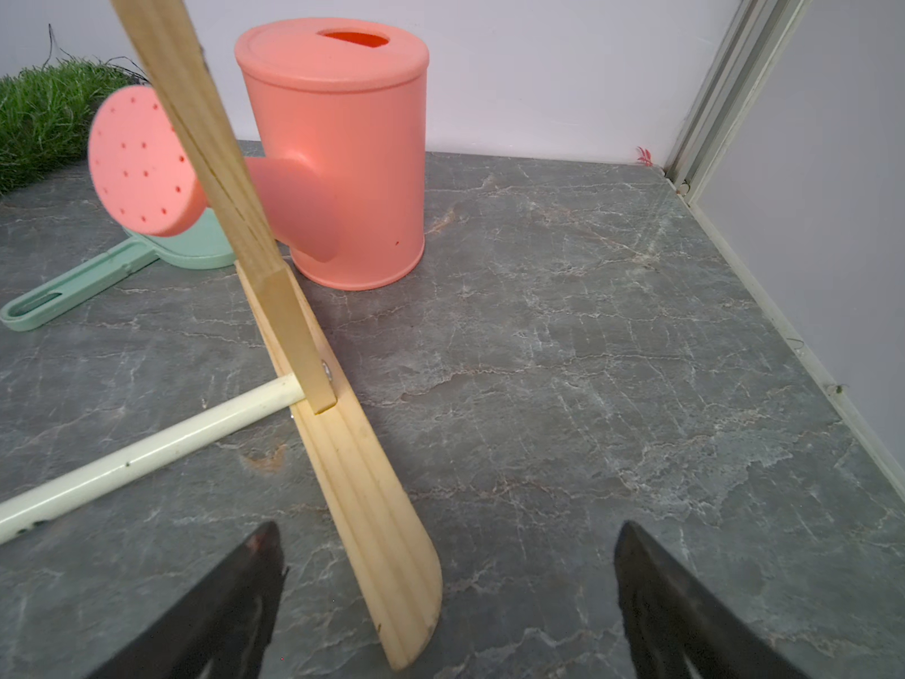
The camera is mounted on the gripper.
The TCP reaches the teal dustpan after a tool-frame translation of 16.7 centimeters left, 2.0 centimeters up and 18.6 centimeters forward.
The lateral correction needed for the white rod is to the left.
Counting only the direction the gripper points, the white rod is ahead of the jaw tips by 4.3 centimeters.
